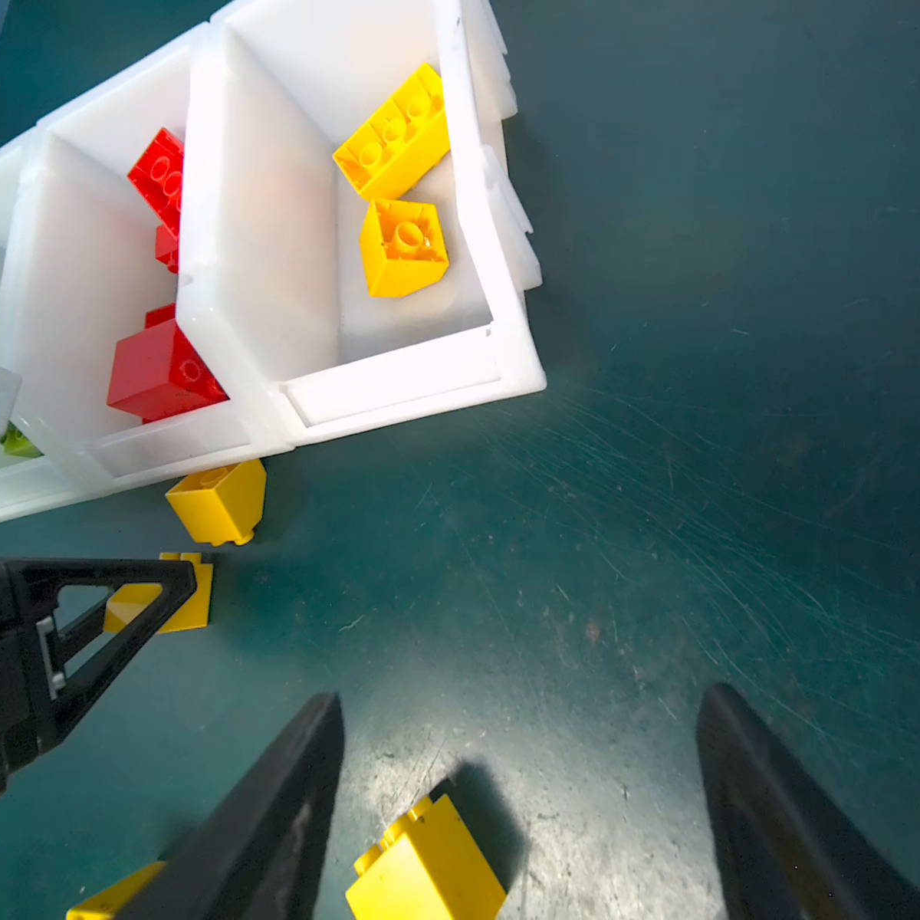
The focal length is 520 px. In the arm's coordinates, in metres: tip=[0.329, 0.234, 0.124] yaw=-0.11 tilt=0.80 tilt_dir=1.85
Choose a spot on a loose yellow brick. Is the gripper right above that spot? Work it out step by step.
Loose yellow brick: at (427, 872)
Where the gripper would land: (601, 645)
Offset right in the picture ≈ -0.057 m
Offset up in the picture ≈ -0.066 m
Picture right, in the arm's axes = (cos(yaw), sin(yaw)) = (cos(-0.11), sin(-0.11)) = (0.994, -0.110)
Picture up, in the arm's axes = (-sin(yaw), cos(yaw)) = (0.110, 0.994)
Move = offset right × picture right + offset up × picture up = -0.057 × (0.994, -0.110) + (-0.066) × (0.110, 0.994) = (-0.064, -0.059) m
Target = tip + move = (0.329, 0.234) + (-0.064, -0.059) = (0.265, 0.175) m
Distance to move = √((-0.064)² + (-0.059)²) = 0.087 m
Lined up (within 0.02 m)? 0.087 ≥ 0.02, so no
